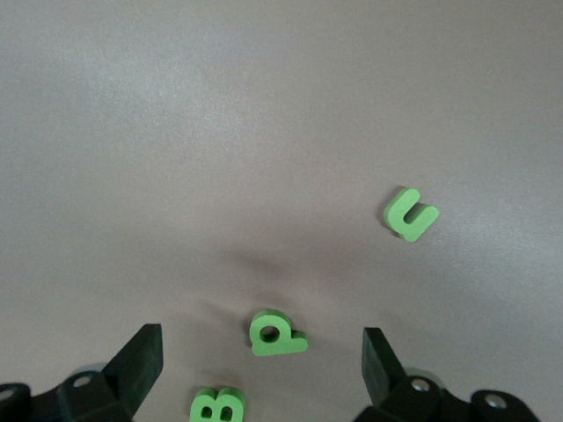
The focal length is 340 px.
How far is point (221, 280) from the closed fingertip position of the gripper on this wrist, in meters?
0.050

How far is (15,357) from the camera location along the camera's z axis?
0.671 feet

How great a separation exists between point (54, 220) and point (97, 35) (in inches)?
4.17

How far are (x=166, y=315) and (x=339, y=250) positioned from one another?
0.359ft

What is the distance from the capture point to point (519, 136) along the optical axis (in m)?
0.190

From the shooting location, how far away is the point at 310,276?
7.85 inches

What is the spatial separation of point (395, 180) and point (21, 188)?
213 mm

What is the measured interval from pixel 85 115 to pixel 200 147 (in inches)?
2.60

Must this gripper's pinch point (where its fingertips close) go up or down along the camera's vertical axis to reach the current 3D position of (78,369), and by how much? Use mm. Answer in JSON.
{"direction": "down", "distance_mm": 32}

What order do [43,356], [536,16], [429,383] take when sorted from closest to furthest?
1. [429,383]
2. [536,16]
3. [43,356]

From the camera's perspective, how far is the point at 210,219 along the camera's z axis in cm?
19.5

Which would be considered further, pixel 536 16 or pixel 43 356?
pixel 43 356

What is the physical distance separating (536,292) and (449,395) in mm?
136

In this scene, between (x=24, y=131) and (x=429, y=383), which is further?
(x=24, y=131)

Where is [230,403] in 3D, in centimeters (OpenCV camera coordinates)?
(-3.2, 11.2, 20.0)

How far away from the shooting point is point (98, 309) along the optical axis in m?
0.201

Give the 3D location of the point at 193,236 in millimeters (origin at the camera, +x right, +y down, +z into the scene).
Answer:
(-52, 13, 197)

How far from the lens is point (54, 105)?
0.188 metres

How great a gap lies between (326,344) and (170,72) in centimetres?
18.0

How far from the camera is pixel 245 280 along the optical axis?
20.0 centimetres

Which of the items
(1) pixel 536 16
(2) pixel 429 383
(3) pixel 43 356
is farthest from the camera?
(3) pixel 43 356

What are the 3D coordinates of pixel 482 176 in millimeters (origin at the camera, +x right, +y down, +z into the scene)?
(113, -22, 193)

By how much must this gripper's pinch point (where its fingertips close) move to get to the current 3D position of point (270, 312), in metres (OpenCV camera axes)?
(0.002, -0.005, 0.034)

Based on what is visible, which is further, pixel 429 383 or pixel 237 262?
pixel 237 262

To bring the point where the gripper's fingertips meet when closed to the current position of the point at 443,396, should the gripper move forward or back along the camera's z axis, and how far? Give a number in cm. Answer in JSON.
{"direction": "back", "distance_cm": 6.2}

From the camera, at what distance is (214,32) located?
18.4 centimetres

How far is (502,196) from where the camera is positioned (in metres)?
0.194
